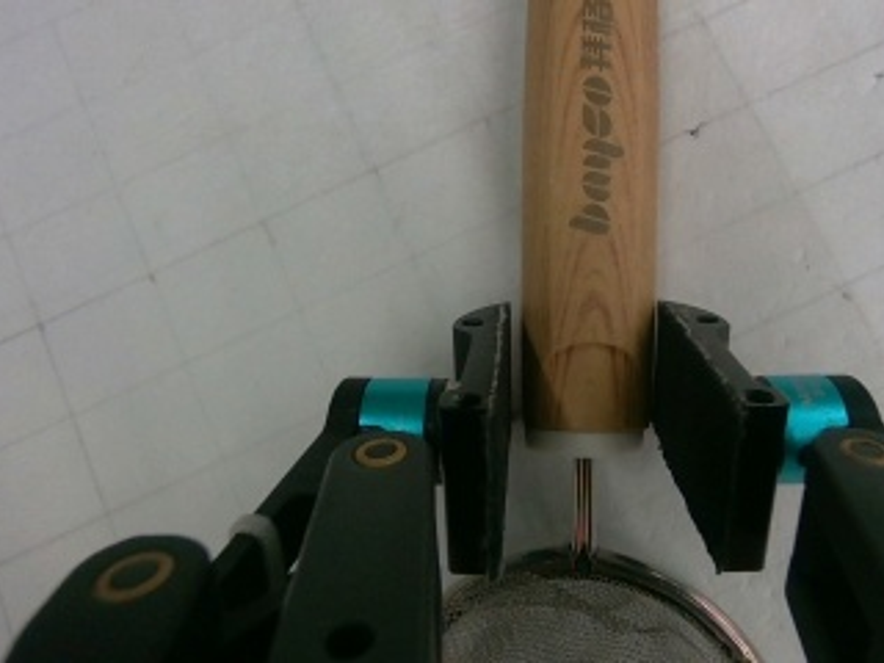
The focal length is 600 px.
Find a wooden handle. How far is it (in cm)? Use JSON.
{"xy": [592, 95], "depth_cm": 9.0}
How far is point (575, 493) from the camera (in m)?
0.095
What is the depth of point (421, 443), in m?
0.067
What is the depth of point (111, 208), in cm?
11.8
